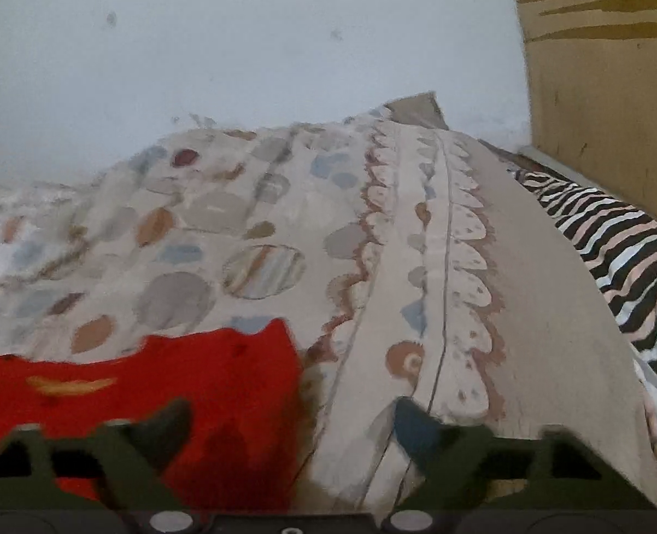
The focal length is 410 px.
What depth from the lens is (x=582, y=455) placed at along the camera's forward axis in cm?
6.9

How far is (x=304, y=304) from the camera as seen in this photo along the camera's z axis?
0.334 metres

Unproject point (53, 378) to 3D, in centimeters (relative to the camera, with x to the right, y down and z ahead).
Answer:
(-20.9, 8.1, 25.3)

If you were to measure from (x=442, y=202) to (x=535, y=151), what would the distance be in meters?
0.995

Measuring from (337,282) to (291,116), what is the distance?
1100mm

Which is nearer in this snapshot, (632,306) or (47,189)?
(632,306)

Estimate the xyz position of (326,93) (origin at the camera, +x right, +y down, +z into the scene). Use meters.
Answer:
(0.002, -0.572, 1.270)

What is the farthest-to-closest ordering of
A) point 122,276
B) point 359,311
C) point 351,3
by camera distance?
point 351,3
point 122,276
point 359,311

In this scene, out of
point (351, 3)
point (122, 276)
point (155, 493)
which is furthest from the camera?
point (351, 3)

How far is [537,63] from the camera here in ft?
3.421

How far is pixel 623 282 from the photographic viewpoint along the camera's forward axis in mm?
348

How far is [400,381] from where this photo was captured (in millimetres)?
230

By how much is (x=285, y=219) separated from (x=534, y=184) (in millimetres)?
461

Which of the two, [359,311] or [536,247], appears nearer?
[359,311]

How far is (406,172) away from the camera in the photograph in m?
0.482

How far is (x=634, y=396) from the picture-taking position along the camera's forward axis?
209 mm

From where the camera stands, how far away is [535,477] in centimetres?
6.6

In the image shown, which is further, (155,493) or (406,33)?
(406,33)

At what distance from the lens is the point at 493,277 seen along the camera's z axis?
31.6 cm

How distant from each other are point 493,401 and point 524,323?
0.278 ft

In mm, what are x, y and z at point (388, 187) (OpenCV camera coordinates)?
(69, -91, 461)

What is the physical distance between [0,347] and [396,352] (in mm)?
419

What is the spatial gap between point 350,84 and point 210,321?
113.3 cm
